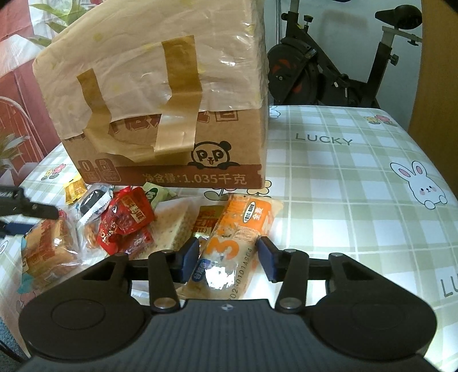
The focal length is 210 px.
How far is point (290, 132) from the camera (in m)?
0.32
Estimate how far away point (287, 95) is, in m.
1.24
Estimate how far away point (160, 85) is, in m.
0.17
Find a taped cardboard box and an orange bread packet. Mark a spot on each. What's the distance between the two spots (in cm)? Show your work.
Taped cardboard box: at (172, 114), depth ≈ 15.2 cm
Orange bread packet: at (238, 237), depth ≈ 15.9 cm
Gap in the image plane ≈ 10.6 cm
Depth gap = 15.9 − 15.2 = 0.7 cm
Straight-line distance = √(gap in the image plane² + depth gap²) = √(10.6² + 0.7²) = 10.6 cm
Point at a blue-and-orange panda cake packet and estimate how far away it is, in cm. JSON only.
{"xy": [49, 249], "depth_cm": 16.3}
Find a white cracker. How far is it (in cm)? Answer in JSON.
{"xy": [175, 226], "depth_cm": 18.0}
